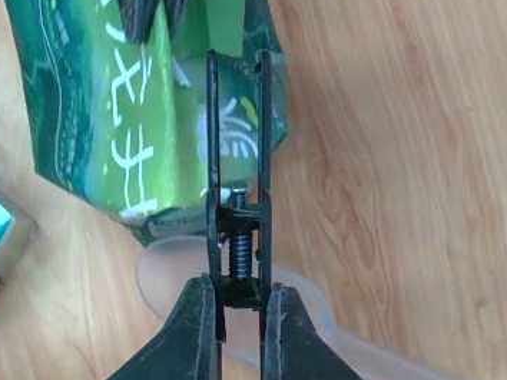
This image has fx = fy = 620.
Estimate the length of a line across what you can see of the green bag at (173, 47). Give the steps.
Real size ≈ 13.4 cm
Opposite edges: (23, 75), (273, 30)
Size in the image = sqrt((273 - 23)^2 + (75 - 30)^2) = 254 px
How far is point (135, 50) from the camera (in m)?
0.232
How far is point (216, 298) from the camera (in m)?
0.139
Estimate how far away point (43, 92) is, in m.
0.311
